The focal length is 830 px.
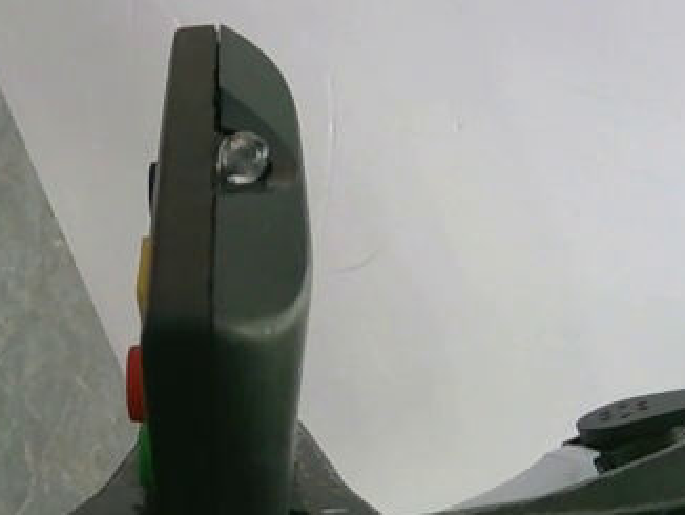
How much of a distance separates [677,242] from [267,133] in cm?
77.3

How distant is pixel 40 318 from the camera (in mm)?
608

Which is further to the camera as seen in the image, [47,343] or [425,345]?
[425,345]

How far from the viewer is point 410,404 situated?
0.799 meters

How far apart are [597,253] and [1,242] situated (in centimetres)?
52.3

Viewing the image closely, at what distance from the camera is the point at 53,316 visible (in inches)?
24.98

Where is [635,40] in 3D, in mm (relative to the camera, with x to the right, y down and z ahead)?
(250, -185, 765)

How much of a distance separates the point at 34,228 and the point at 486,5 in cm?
43.3

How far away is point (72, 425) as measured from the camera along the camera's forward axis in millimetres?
587

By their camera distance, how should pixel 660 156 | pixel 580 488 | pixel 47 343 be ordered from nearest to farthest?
pixel 580 488 < pixel 47 343 < pixel 660 156

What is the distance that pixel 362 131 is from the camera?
0.765m

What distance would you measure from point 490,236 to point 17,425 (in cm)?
45.9

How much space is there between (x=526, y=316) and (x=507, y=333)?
0.076ft

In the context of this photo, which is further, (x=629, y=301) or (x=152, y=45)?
(x=629, y=301)

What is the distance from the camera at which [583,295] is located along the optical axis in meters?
0.793

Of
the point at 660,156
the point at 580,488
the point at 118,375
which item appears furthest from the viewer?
the point at 660,156

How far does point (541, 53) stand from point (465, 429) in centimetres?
35.0

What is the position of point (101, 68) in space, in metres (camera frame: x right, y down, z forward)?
(-0.219, -0.172, 0.747)

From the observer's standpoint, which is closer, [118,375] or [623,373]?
[118,375]

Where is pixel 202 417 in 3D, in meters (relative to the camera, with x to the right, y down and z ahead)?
(-0.012, 0.014, 0.069)

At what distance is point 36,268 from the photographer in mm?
638

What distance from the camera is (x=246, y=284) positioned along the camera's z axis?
0.068m

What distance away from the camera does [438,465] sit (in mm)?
808
